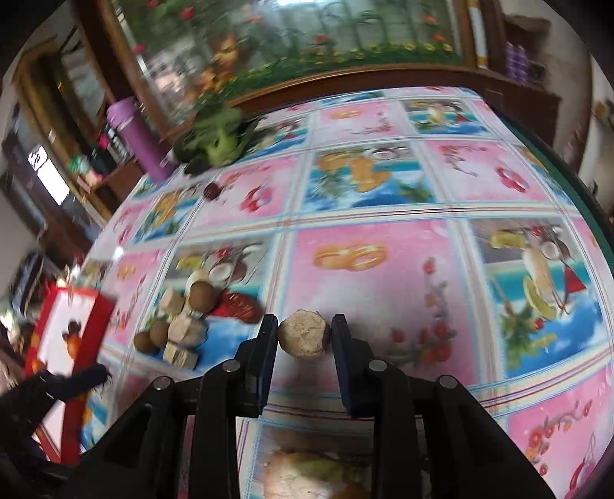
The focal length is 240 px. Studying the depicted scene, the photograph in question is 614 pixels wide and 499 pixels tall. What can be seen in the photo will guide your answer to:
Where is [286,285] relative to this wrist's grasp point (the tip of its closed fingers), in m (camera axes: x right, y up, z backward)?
(-0.014, 0.018, -0.041)

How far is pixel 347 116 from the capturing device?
334 millimetres

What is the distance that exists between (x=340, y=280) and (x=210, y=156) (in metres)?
0.297

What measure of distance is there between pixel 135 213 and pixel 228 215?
0.936ft

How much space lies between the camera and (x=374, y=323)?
13.5 cm

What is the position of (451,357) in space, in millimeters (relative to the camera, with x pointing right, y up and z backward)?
(84, -56, -107)

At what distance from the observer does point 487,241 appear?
141mm

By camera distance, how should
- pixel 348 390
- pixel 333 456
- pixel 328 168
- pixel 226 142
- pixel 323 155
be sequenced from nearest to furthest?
pixel 348 390 < pixel 333 456 < pixel 328 168 < pixel 323 155 < pixel 226 142

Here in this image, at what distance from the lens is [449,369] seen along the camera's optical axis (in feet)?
0.338

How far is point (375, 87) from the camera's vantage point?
86.3cm

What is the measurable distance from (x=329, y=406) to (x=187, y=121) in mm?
1493

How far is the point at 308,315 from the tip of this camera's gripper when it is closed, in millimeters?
12

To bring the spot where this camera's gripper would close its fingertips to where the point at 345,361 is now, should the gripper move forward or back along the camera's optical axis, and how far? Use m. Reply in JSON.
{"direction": "back", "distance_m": 0.047}

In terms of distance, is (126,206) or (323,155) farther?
(126,206)

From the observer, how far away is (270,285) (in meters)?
0.175

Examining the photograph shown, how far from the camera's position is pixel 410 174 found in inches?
8.33

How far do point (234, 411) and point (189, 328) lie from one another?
105mm

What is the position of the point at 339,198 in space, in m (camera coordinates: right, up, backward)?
(0.033, 0.057, -0.214)

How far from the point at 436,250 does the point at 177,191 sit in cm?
39.3

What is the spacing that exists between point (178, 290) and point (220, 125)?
0.853 feet

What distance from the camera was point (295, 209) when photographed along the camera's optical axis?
221 millimetres

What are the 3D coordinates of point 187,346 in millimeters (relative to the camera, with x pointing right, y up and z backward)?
(-87, -65, -151)

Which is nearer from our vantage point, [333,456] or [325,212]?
[333,456]

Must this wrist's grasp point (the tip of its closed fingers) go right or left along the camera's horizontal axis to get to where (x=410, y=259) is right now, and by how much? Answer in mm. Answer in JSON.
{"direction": "right", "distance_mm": 73}

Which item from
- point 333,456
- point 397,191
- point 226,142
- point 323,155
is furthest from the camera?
point 226,142

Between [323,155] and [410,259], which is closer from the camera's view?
[410,259]

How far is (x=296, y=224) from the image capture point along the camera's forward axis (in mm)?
208
